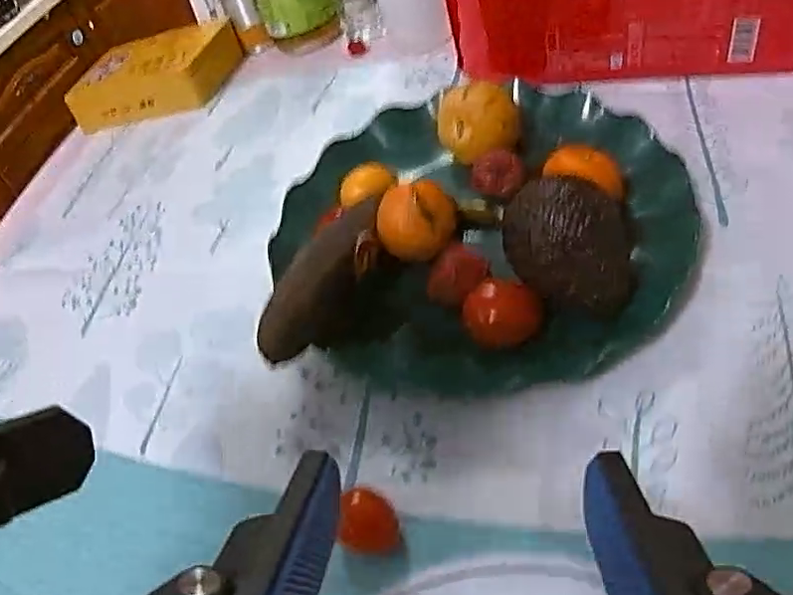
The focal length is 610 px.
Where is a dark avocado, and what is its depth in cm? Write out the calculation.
Position in the image: (566, 243)
Edge pixels: (502, 243), (633, 251)
Span in pixels = sqrt((633 - 502)^2 + (251 - 243)^2) = 131 px
Actual span ≈ 6.1 cm
Depth = focal length * actual span / span in pixels = 610 * 6.1 / 131 = 28.4 cm
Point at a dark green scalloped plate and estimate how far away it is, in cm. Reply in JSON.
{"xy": [674, 240], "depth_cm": 29.8}
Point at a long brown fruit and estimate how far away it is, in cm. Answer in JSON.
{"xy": [315, 283], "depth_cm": 28.0}
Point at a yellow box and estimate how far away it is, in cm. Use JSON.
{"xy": [156, 76], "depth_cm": 48.9}
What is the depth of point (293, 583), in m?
0.087
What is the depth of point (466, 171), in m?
0.379
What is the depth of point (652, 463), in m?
0.250
